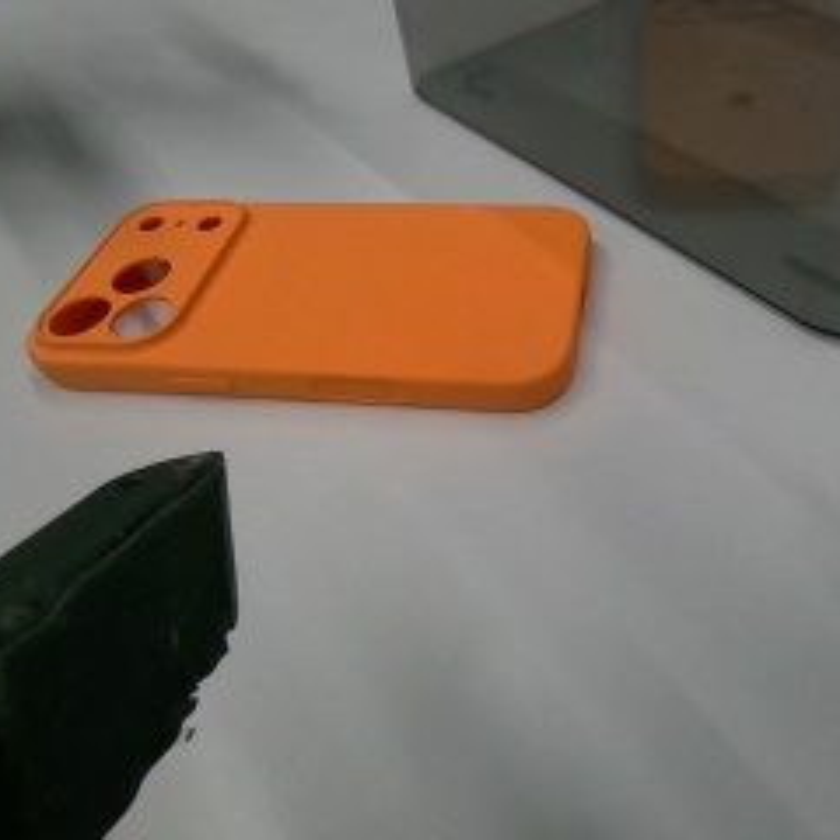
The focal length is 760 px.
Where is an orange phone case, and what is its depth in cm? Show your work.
Pixel: (302, 302)
Edge pixels: (58, 295), (580, 309)
Apparent span = √((580 − 58)² + (309 − 295)²) = 522 px
Real span ≈ 14.9 cm
Distance from the camera = focal length × real span / apparent span = 760 × 14.9 / 522 = 21.7 cm
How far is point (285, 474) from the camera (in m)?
0.184
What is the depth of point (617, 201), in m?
0.237
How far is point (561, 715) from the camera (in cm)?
13.9
